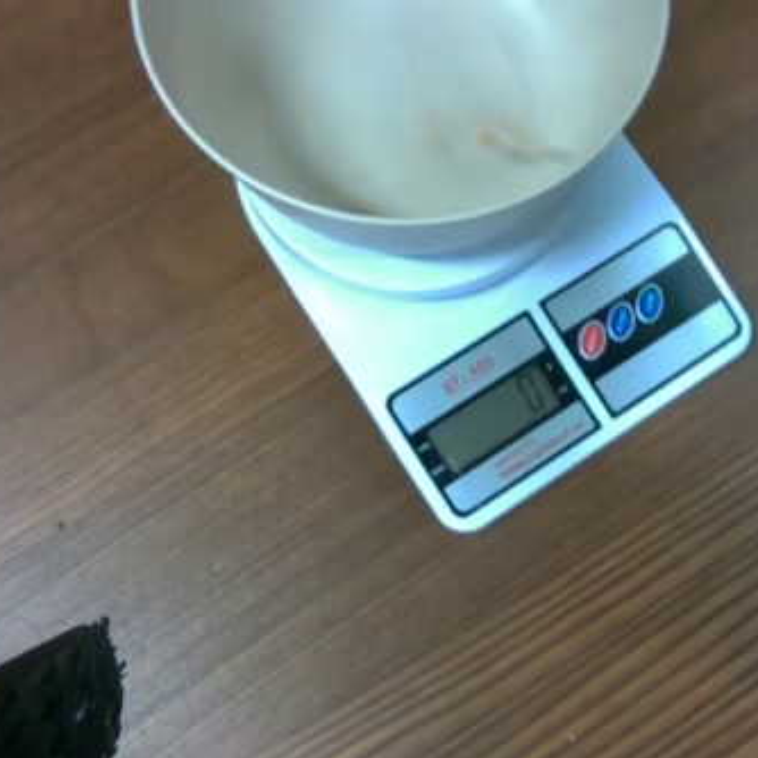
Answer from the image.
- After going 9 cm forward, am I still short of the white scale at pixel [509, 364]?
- yes
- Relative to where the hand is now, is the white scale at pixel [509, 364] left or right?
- My answer: right.
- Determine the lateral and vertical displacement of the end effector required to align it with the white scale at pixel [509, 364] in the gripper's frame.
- Move 1.3 cm right and 4.0 cm down.
